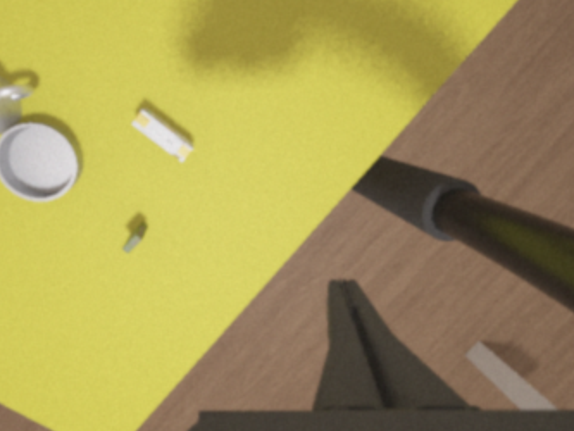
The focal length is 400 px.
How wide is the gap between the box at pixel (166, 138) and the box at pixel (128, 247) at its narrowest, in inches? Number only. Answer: 4.0
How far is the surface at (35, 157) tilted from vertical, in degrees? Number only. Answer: 90
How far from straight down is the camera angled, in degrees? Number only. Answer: 20
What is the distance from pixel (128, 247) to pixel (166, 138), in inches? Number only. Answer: 5.4
